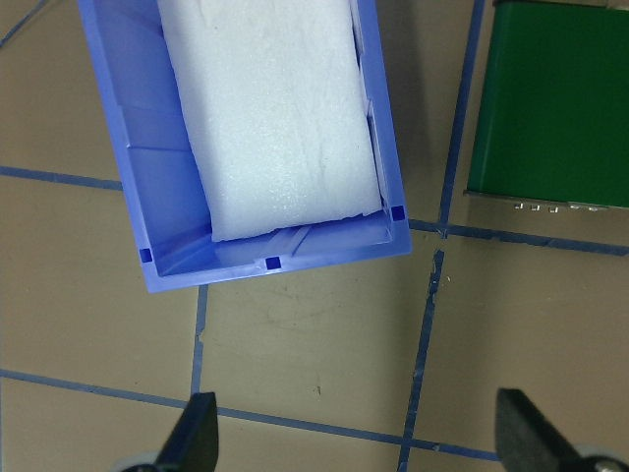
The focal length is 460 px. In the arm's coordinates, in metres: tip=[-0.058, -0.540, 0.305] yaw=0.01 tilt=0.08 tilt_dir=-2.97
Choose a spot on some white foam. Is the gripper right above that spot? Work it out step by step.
White foam: at (267, 74)
Where the gripper would land: (354, 255)
Offset right in the picture ≈ -0.078 m
Offset up in the picture ≈ 0.175 m
Picture right, in the arm's axes = (cos(yaw), sin(yaw)) = (cos(0.01), sin(0.01)) = (1.000, 0.010)
Picture up, in the arm's axes = (-sin(yaw), cos(yaw)) = (-0.010, 1.000)
Move = offset right × picture right + offset up × picture up = -0.078 × (1.000, 0.010) + 0.175 × (-0.010, 1.000) = (-0.080, 0.174) m
Target = tip + move = (-0.058, -0.540) + (-0.080, 0.174) = (-0.138, -0.366) m
Distance to move = √((-0.080)² + 0.174²) = 0.192 m
Lined up (within 0.02 m)? 0.192 ≥ 0.02, so no
